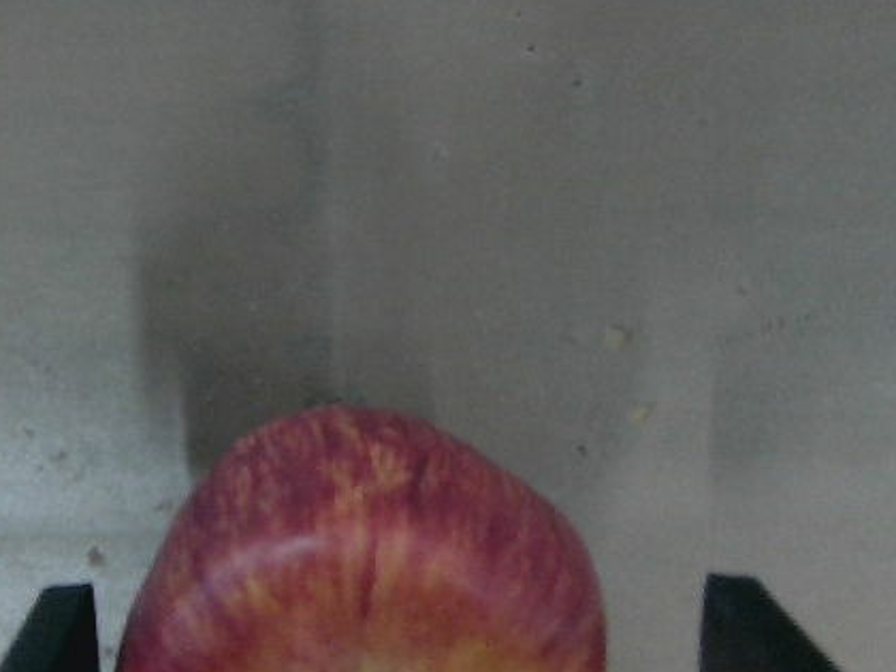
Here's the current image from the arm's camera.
claw tip to the apple distance: 5.3 cm
